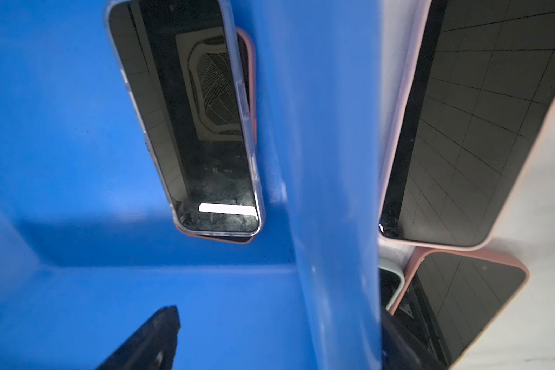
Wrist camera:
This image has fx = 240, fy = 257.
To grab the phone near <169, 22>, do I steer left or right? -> left
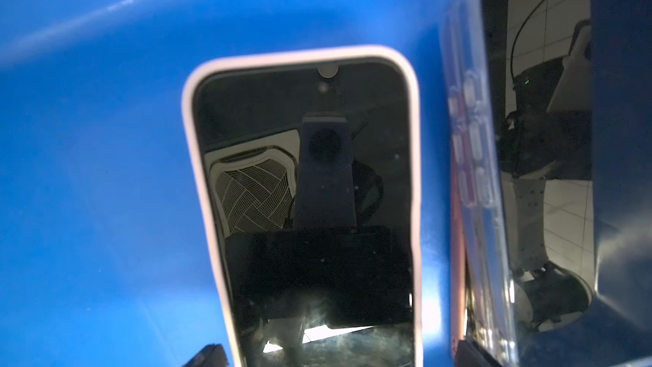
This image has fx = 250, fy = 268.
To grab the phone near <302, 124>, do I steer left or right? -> left
